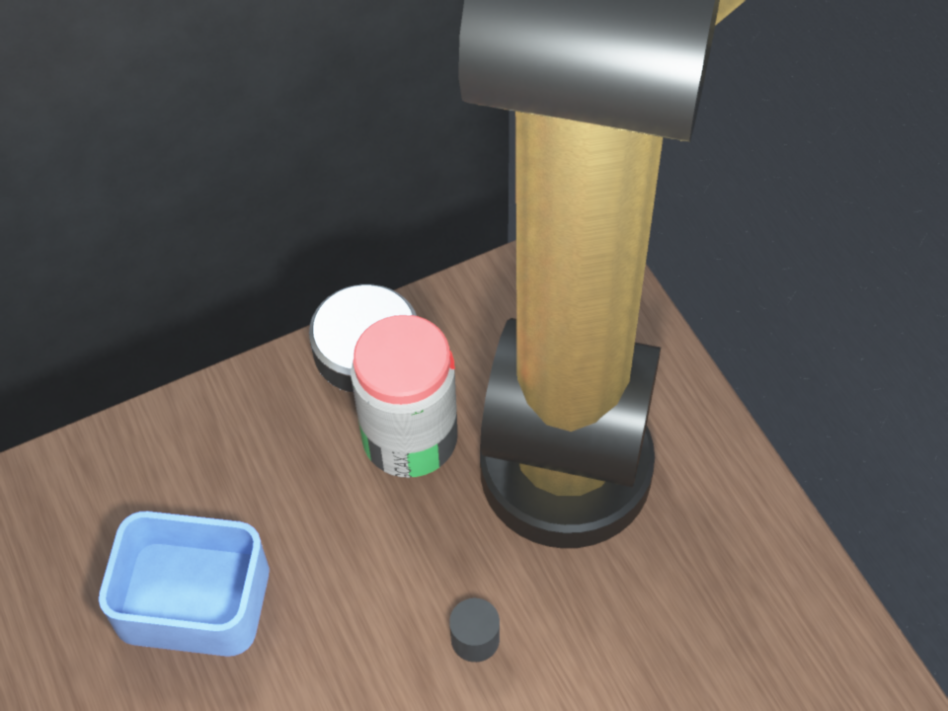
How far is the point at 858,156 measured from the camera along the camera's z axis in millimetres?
2054

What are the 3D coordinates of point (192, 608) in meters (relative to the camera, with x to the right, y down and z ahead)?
(-0.201, 0.181, 1.042)

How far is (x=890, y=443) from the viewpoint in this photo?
1.809 meters

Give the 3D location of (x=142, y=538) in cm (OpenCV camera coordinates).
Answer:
(-24.0, 13.2, 105.6)

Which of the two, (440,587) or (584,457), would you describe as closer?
(584,457)

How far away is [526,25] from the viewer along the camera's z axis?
0.632 m

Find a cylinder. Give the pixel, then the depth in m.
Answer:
(474, 630), 0.999 m

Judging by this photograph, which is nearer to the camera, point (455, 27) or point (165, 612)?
point (165, 612)

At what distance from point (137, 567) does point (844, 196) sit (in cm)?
127.6

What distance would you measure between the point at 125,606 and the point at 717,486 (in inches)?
17.34

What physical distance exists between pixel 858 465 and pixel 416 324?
937mm

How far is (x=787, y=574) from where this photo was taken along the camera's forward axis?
105.2cm

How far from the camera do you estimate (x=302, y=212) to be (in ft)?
4.525

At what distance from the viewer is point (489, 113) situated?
1392 mm

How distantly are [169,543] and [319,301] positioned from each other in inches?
19.05

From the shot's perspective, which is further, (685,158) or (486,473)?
(685,158)

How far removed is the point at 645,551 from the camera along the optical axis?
106.3 cm

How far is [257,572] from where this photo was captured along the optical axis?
3.340ft
